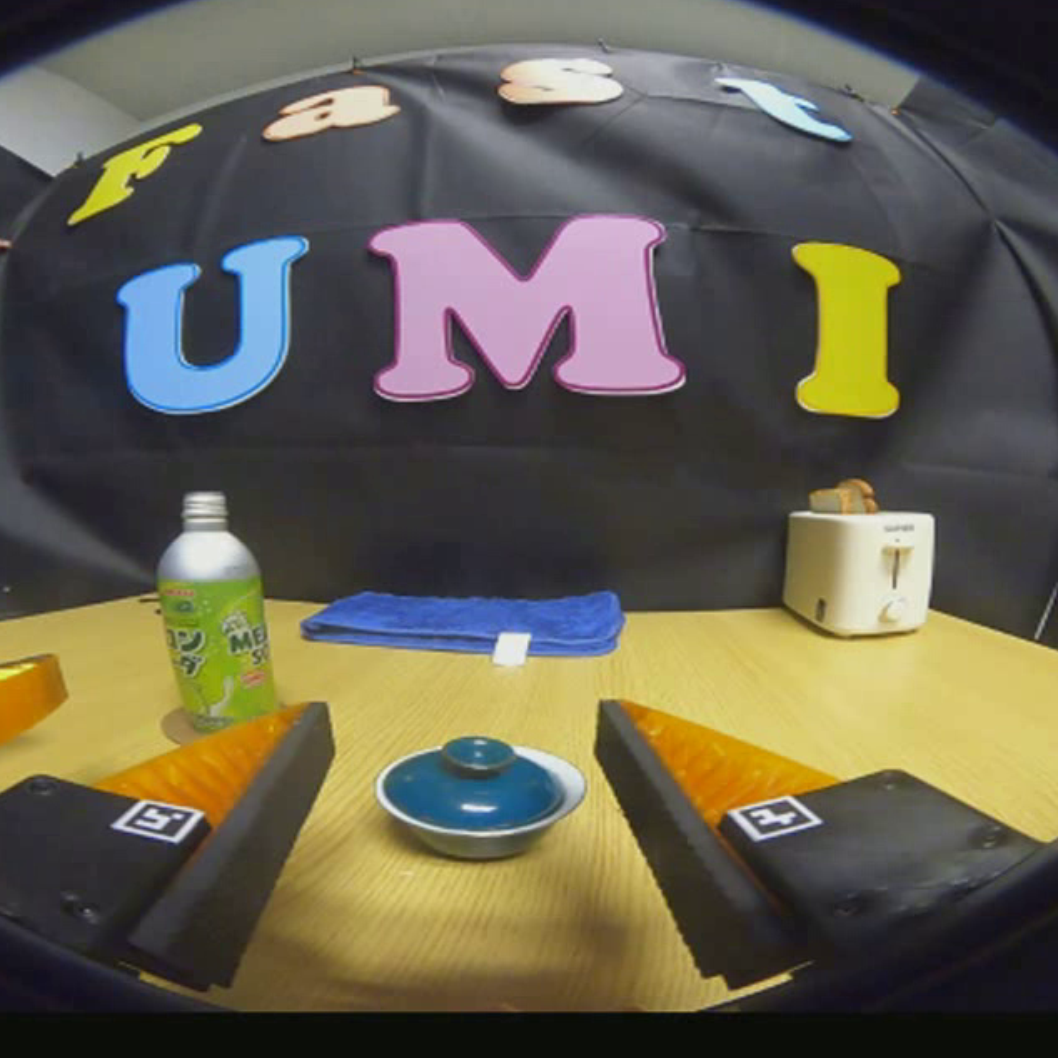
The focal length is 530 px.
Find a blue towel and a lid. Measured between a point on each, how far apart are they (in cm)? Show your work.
Blue towel: pixel (398, 621), depth ~ 60.2 cm
Lid: pixel (471, 788), depth ~ 18.1 cm
Difference in the image plane ~ 8.2 cm
Depth difference = 60.2 - 18.1 = 42.1 cm
Total distance = sqrt(difference in the image plane**2 + depth difference**2) = sqrt(8.2**2 + 42.1**2) = 42.9 cm
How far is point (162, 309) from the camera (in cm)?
61.4
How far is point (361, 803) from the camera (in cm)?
23.6
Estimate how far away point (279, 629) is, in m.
0.607
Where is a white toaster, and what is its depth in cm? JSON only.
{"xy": [856, 554], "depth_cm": 44.3}
